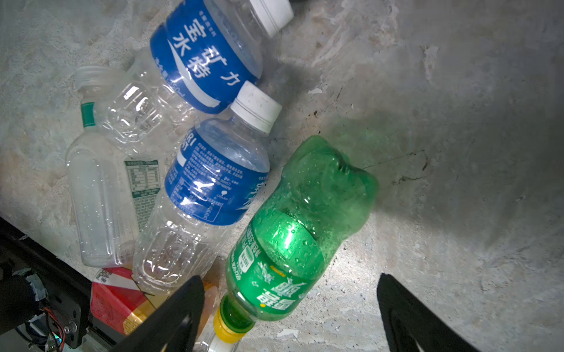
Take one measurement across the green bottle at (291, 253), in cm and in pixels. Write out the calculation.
Actual span ~ 5.4 cm
Edge pixels: (250, 222), (321, 276)
Span in the image = sqrt((321 - 250)**2 + (276 - 222)**2) = 89 px
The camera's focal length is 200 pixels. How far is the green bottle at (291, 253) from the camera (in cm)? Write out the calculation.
Depth = focal length * actual span / span in the image = 200 * 5.4 / 89 = 12.1 cm
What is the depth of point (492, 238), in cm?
13.4
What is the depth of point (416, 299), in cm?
7.6
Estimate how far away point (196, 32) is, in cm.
11.5
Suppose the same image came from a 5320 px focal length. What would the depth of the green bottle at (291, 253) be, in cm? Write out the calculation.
Depth = focal length * actual span / span in the image = 5320 * 5.4 / 89 = 322.8 cm
